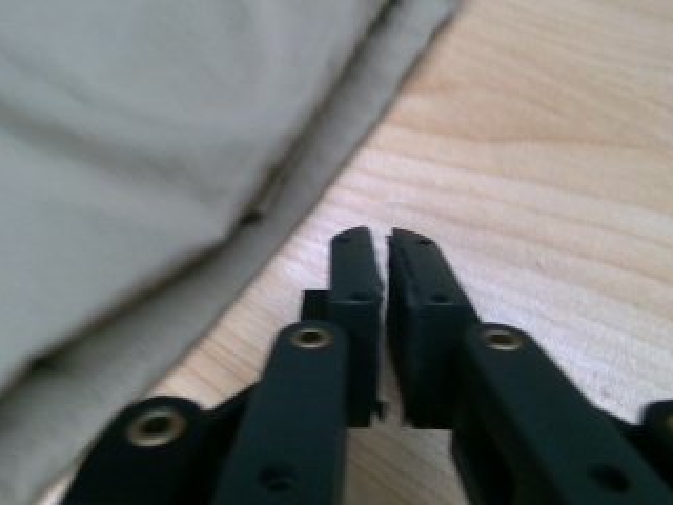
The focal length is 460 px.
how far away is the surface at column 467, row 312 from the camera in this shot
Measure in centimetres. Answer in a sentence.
The surface at column 467, row 312 has a depth from the camera of 7.7 centimetres.

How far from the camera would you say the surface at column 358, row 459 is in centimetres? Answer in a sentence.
By my estimate, the surface at column 358, row 459 is 9.7 centimetres from the camera.

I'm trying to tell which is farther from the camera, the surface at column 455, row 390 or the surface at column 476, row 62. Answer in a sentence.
Of the surface at column 455, row 390 and the surface at column 476, row 62, the more distant from the viewpoint is the surface at column 476, row 62.

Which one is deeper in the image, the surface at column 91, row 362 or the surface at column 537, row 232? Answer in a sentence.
Between the surface at column 537, row 232 and the surface at column 91, row 362, the object deeper in the scene is the surface at column 537, row 232.

